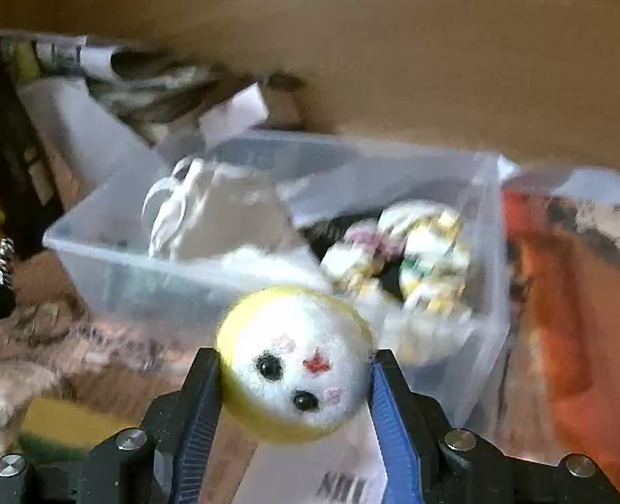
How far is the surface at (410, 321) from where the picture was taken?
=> It's 152 mm away.
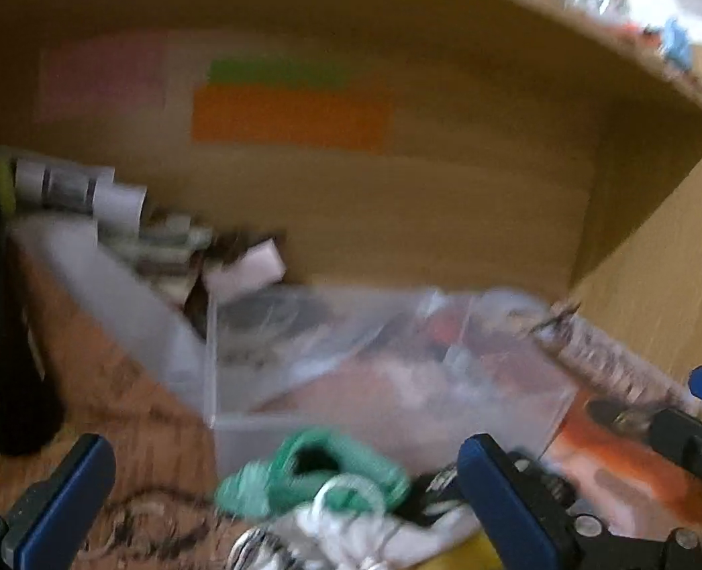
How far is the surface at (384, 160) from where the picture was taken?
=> It's 439 mm away.
